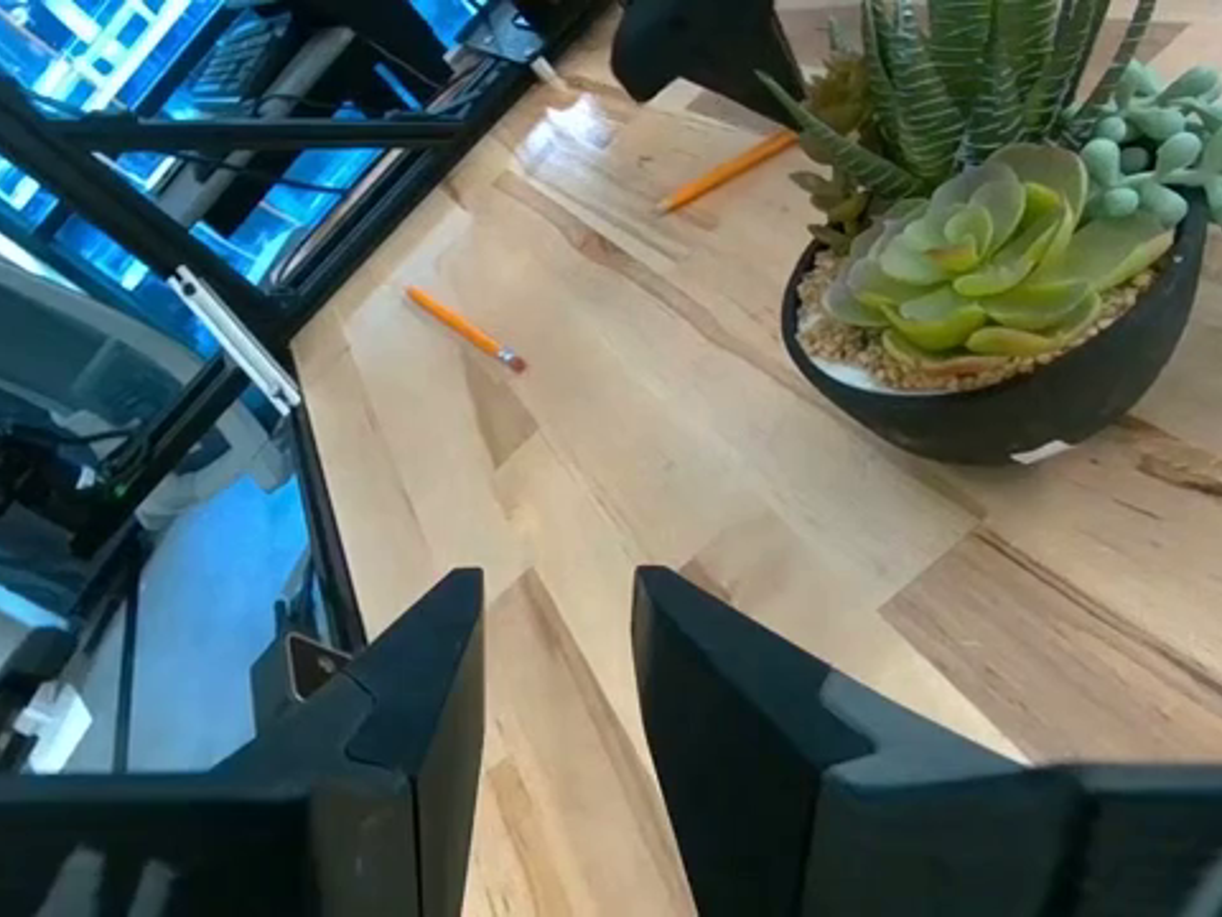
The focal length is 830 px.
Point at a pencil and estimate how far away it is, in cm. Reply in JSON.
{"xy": [426, 301], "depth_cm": 57.0}
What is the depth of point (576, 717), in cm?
30.0
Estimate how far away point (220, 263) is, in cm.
68.6
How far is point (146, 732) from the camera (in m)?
2.39
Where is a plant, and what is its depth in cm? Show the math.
Position in the image: (978, 271)
Opposite edges: (926, 202), (1069, 340)
Apparent size = √((1069 - 926)² + (340 - 202)²) = 199 px
True size ≈ 5.1 cm
Depth = focal length × true size / apparent size = 830 × 5.1 / 199 = 21.3 cm
